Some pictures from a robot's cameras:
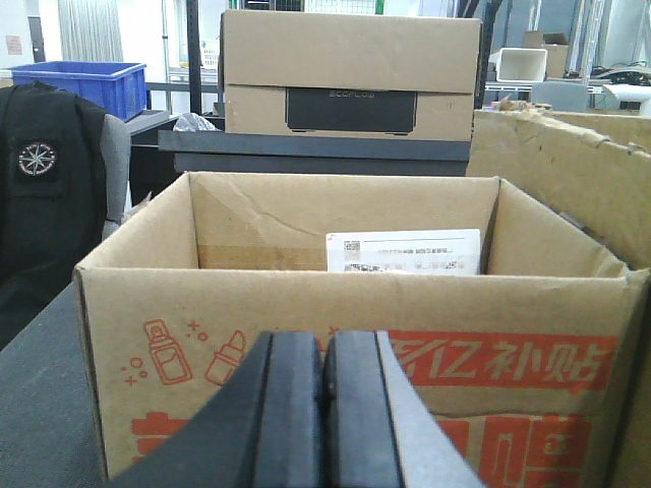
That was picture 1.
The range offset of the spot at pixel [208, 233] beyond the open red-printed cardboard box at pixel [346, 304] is 153 mm.
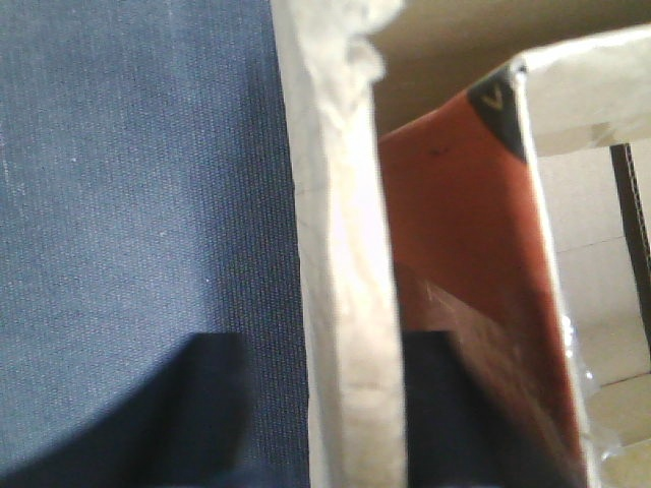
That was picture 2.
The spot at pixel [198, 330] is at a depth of 236 mm.
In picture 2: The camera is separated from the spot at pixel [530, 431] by 85 mm.
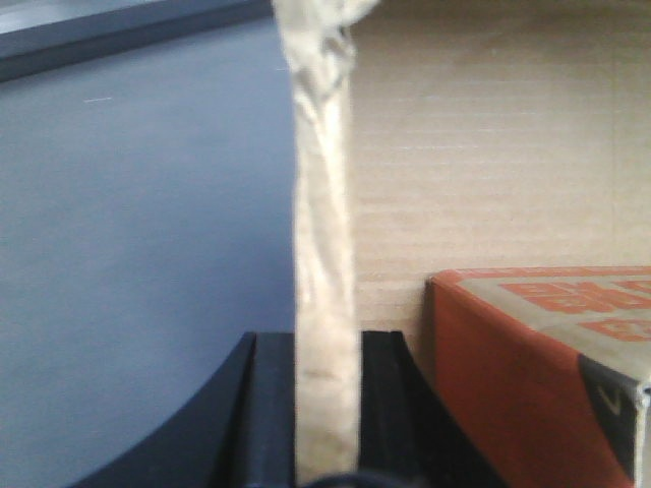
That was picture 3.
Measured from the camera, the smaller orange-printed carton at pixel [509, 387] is 144 mm away.
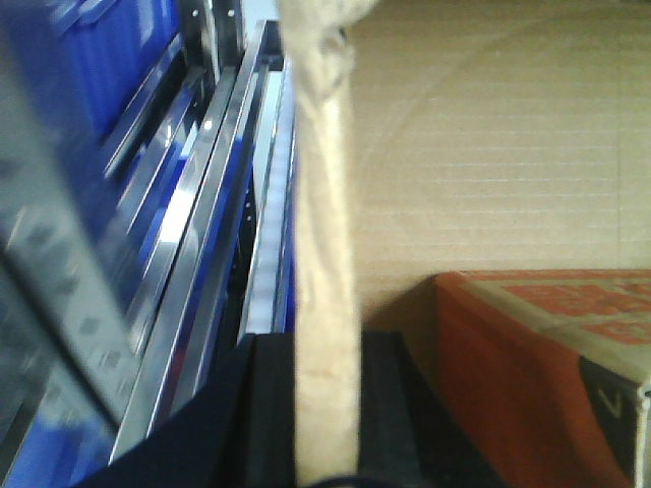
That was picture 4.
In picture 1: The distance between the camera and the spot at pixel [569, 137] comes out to 289 mm.
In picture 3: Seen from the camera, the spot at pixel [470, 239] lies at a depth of 252 mm.
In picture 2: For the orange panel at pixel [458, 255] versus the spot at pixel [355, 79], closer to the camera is the spot at pixel [355, 79].
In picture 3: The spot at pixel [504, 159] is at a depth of 254 mm.
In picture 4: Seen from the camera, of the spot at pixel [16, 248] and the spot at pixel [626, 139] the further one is the spot at pixel [16, 248].
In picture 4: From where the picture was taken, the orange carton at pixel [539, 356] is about 151 mm away.
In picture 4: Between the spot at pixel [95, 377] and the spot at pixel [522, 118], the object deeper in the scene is the spot at pixel [95, 377].
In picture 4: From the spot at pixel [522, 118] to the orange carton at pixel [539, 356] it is 137 mm.
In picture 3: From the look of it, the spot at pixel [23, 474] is 402 mm from the camera.
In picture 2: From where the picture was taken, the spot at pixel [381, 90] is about 162 mm away.
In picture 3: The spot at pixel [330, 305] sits 78 mm from the camera.
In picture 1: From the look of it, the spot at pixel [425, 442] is 71 mm from the camera.
